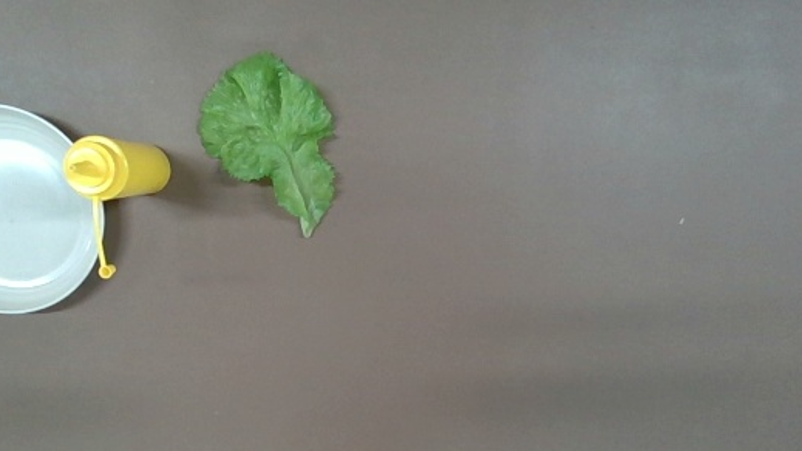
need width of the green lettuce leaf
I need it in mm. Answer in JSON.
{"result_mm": 141}

